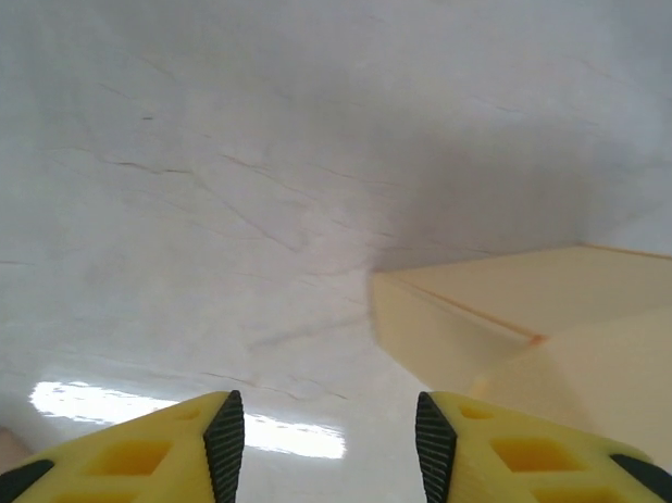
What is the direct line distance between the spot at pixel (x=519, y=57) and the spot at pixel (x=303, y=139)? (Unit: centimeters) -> 13.6 centimeters
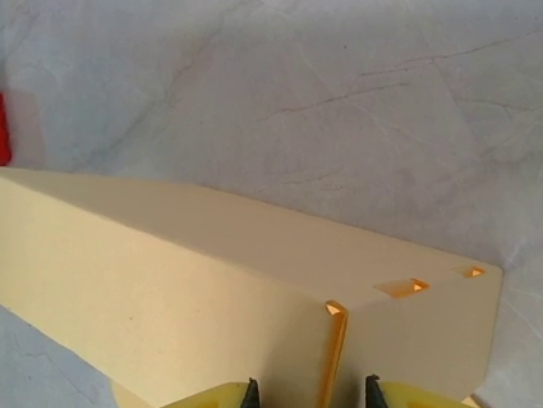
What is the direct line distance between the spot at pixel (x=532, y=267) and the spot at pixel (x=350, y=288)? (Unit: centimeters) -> 8.8 centimeters
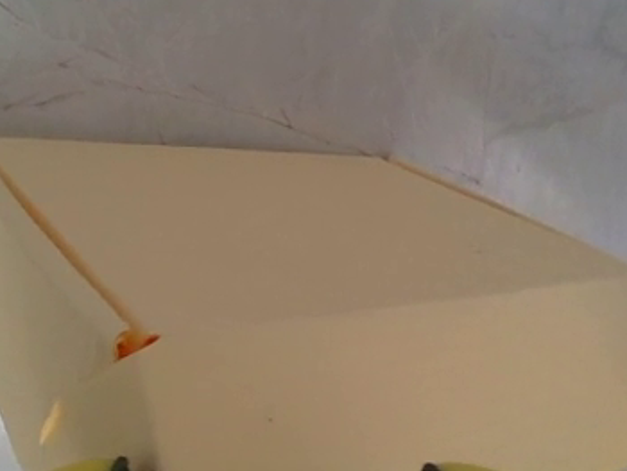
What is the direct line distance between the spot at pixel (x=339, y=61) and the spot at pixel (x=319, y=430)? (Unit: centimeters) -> 15.1 centimeters
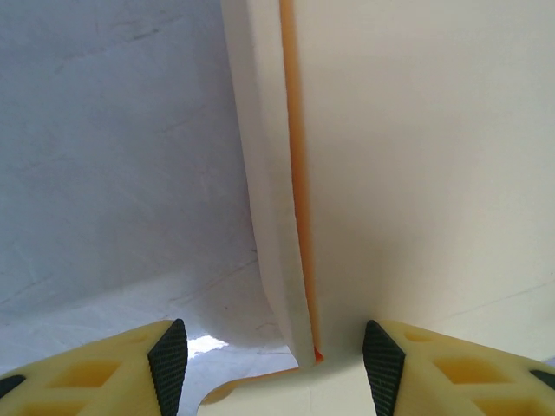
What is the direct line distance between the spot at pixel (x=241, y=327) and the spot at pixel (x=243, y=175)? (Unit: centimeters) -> 5.6 centimeters
